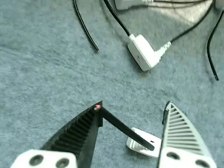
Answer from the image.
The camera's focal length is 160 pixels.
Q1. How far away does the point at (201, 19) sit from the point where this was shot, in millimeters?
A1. It's 282 millimeters away.

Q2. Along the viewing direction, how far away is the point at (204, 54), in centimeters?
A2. It's about 28.0 centimeters away.

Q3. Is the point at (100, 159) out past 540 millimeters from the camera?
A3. No

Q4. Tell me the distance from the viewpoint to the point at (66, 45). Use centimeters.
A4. Roughly 23.6 centimeters from the viewpoint.

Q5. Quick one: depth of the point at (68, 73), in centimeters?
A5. It's 23.5 centimeters away.

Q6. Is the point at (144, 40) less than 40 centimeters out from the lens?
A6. Yes

